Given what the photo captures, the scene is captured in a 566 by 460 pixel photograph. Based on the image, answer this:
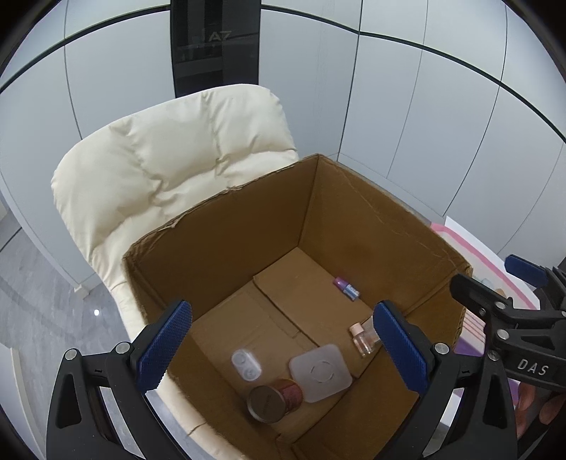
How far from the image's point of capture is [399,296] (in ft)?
1.05

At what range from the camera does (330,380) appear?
0.868 ft

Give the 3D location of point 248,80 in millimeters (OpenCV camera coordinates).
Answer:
(-140, -678, 740)

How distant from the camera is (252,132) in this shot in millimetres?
417

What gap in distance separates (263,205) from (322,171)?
10.8 cm

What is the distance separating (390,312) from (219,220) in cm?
20.5

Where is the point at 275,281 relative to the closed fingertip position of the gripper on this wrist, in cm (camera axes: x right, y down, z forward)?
(-1.0, 4.3, 26.9)

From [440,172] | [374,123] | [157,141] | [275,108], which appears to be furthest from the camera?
[374,123]

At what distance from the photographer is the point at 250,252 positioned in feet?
1.11

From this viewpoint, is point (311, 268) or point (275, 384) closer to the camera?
point (275, 384)

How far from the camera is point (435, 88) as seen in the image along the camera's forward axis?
2.407ft

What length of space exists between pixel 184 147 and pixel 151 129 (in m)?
0.08

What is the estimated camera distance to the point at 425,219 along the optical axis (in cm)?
121.1

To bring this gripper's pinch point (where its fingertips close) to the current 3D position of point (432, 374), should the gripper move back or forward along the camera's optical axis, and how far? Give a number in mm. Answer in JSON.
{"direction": "back", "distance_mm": 78}

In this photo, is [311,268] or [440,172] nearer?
[311,268]

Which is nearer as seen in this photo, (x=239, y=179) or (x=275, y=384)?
(x=275, y=384)

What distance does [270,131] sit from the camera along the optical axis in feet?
1.41

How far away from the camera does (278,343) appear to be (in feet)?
1.08

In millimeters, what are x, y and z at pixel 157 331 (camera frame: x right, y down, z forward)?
(-51, 38, 74)

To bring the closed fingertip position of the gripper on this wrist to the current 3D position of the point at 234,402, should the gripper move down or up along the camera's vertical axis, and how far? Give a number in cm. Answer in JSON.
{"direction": "down", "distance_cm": 17.6}

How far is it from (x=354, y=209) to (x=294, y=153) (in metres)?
0.24

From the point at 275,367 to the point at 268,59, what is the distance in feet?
3.52

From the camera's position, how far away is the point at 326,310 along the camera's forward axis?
0.37 metres

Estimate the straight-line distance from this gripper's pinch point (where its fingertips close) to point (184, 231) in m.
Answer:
0.14

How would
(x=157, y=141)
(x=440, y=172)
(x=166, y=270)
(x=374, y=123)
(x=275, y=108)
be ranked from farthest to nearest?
(x=374, y=123)
(x=440, y=172)
(x=275, y=108)
(x=157, y=141)
(x=166, y=270)

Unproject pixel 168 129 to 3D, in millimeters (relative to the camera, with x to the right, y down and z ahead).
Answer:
(-208, -203, 325)

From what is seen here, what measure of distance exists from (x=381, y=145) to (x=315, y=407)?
145.2 centimetres
